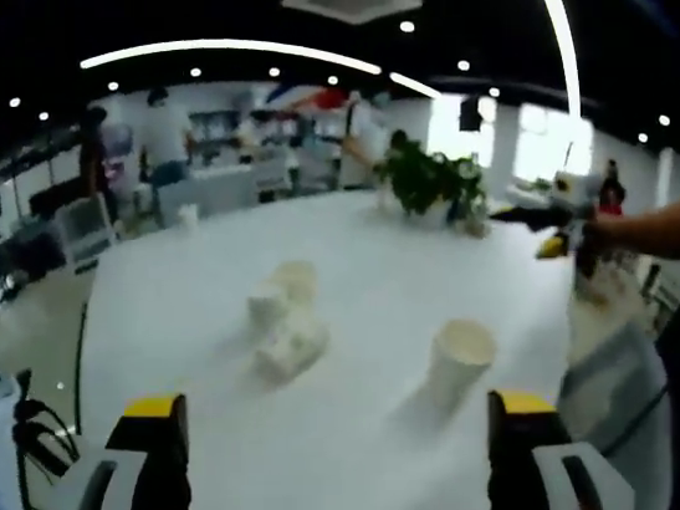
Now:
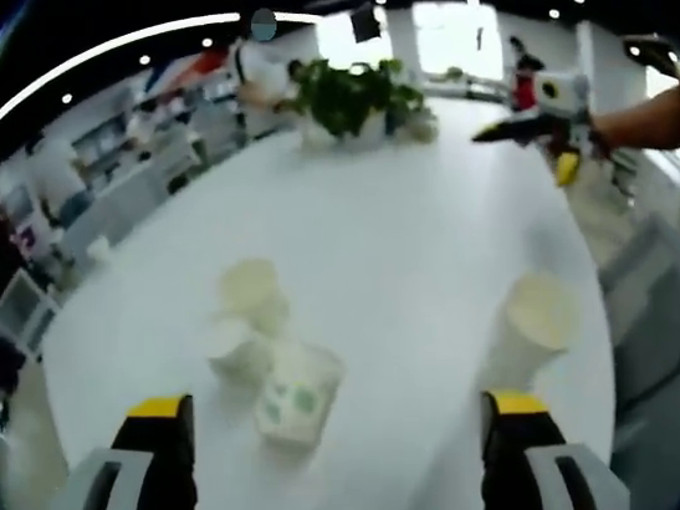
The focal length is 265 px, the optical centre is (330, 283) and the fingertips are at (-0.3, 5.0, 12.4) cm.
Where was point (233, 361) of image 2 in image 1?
[263, 305]
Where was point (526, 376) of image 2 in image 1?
[455, 390]
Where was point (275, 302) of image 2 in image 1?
[306, 289]
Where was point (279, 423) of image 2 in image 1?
[272, 348]
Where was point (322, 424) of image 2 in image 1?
[299, 371]
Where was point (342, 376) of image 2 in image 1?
[327, 352]
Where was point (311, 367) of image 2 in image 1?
[311, 327]
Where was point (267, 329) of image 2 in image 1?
[295, 298]
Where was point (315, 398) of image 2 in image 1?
[304, 344]
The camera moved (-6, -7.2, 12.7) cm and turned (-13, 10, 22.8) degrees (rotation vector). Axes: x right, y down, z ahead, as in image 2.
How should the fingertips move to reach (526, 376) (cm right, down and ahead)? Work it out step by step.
Same point in image 1: (455, 390)
Lens distortion: too large to triangulate
Depth: about 17.8 cm
Right of the camera: about 17.5 cm
Down from the camera: about 8.3 cm
From the fingertips = (right, down, depth) - fingertips = (17.5, 8.3, 17.8) - (-0.3, 5.0, 12.4) = (17.8, 3.3, 5.4) cm
Would closing now pinch that exact spot? no
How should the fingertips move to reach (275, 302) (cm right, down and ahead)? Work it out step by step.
Same point in image 1: (306, 289)
Lens distortion: small
With the camera's turn undone = (306, 289) rotated by (13, -10, -22.8) degrees = (251, 248)
Parallax in y = 248 - 302 = -54 px
Pixels from centre = 248 - 283 = -35 px
Depth = (focal length * move down - pixels from centre * move ahead) / parallax = (265 * (-7.2) - (-35) * 12.7) / (-54) = (-1908 - (-444.5)) / (-54) = -1463.5 / (-54) = 27.1 cm
Right of the camera = (x - centre x) * depth / focal length = (275 - 330) * 27.1 / 265 = -5.6 cm
Down from the camera = (y - centre y) * depth / focal length = (302 - 283) * 27.1 / 265 = 1.9 cm
From the fingertips = (right, down, depth) - fingertips = (-5.6, 1.9, 27.1) - (-0.3, 5.0, 12.4) = (-5.3, -3.1, 14.7) cm
Would closing now pinch that exact spot? no
